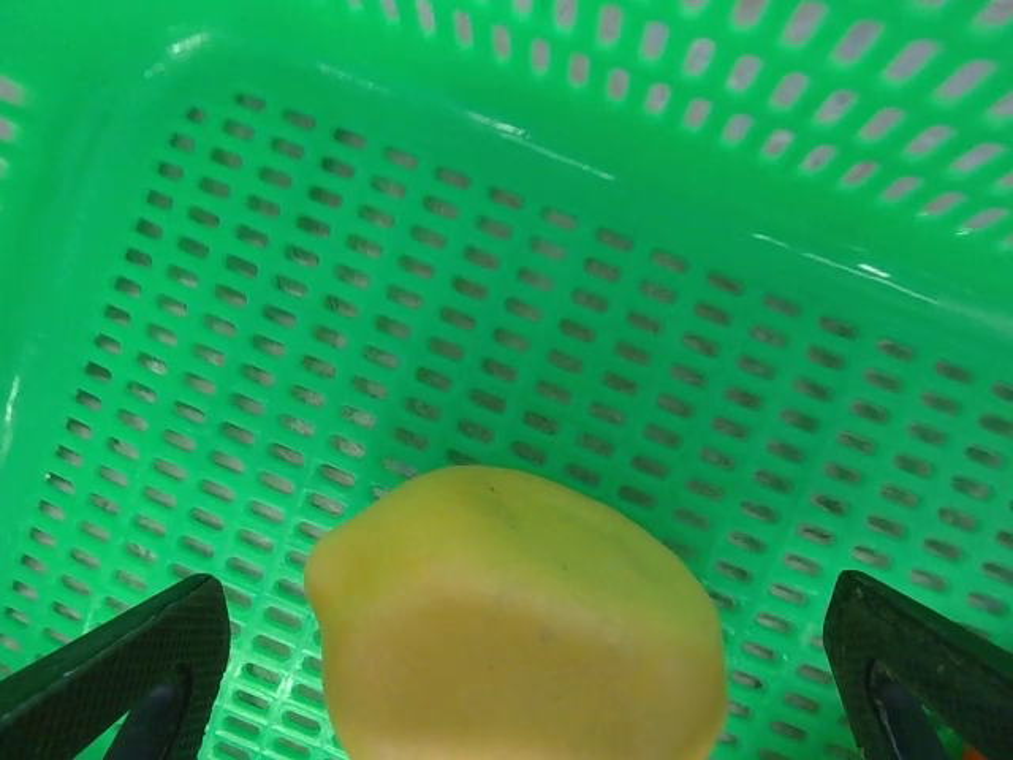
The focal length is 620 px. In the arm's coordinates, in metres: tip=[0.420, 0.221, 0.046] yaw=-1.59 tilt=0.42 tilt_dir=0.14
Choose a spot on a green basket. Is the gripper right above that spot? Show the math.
Green basket: at (667, 257)
Spot straight below the gripper: (525, 607)
Error right in the picture ≈ 0.026 m
Error up in the picture ≈ 0.058 m
Picture right, in the arm's axes = (cos(yaw), sin(yaw)) = (cos(-1.59), sin(-1.59)) = (-0.019, -1.000)
Picture up, in the arm's axes = (-sin(yaw), cos(yaw)) = (1.000, -0.019)
Move = error right × picture right + error up × picture up = 0.026 × (-0.019, -1.000) + 0.058 × (1.000, -0.019) = (0.058, -0.027) m
Target = tip + move = (0.420, 0.221) + (0.058, -0.027) = (0.478, 0.194) m
Distance to move = √(0.058² + (-0.027)²) = 0.064 m
Lined up (within 0.02 m)? 0.064 ≥ 0.02, so no
